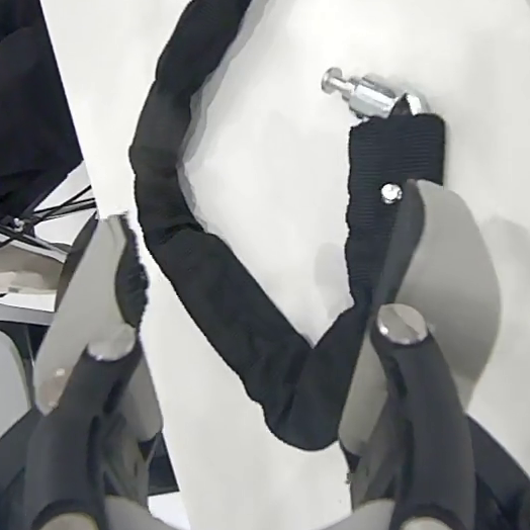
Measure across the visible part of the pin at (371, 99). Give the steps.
Physical span ~ 4.3 cm
Endpoints: (320, 86), (425, 113)
Span in the image = sqrt((425 - 320)**2 + (113 - 86)**2) = 108 px
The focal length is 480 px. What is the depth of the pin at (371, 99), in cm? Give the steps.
Depth = focal length * physical span / span in the image = 480 * 4.3 / 108 = 19.1 cm
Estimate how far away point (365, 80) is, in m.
0.185
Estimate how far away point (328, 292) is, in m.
0.207
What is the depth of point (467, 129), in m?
0.166
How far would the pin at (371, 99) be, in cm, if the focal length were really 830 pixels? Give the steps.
Depth = focal length * physical span / span in the image = 830 * 4.3 / 108 = 33.0 cm
